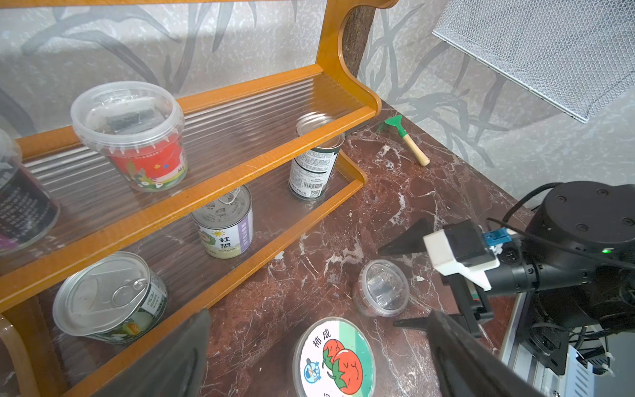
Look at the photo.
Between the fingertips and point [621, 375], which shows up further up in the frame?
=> the fingertips
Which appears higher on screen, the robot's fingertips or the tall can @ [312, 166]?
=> the tall can @ [312, 166]
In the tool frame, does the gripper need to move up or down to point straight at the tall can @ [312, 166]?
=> down
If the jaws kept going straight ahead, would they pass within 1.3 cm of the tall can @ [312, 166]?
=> no
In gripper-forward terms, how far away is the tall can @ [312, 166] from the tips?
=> 0.266 m
